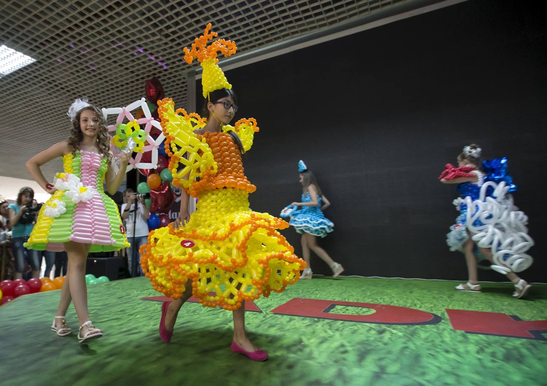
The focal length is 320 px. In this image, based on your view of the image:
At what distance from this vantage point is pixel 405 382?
1251mm

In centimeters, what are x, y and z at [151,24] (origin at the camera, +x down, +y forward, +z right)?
(-234, 442, -170)

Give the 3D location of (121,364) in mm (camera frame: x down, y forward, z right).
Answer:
(791, 1464, -702)

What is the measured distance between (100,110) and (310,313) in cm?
208

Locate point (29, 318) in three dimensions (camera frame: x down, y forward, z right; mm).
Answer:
(959, 2420, -1856)

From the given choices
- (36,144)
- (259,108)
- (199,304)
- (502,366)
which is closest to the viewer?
(502,366)

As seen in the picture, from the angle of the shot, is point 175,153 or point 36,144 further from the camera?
point 36,144

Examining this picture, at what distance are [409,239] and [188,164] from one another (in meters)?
3.41

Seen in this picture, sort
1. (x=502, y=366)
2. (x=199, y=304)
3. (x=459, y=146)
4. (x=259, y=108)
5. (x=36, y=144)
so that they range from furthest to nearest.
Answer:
(x=36, y=144) > (x=259, y=108) > (x=459, y=146) > (x=199, y=304) > (x=502, y=366)

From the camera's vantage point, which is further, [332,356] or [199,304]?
[199,304]

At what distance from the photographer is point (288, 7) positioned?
422cm

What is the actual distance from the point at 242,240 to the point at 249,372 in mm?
557

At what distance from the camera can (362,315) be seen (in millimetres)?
2299

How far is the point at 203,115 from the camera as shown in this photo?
1.92m

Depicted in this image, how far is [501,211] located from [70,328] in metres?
3.48

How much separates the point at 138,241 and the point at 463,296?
4614 millimetres

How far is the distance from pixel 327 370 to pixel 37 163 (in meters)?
2.09

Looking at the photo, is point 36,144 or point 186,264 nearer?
point 186,264

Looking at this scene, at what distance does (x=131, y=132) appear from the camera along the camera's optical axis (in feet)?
7.47

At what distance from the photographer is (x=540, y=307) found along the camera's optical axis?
244 centimetres

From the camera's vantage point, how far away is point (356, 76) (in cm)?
462

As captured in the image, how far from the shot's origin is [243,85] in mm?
5438

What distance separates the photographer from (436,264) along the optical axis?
3.93 meters
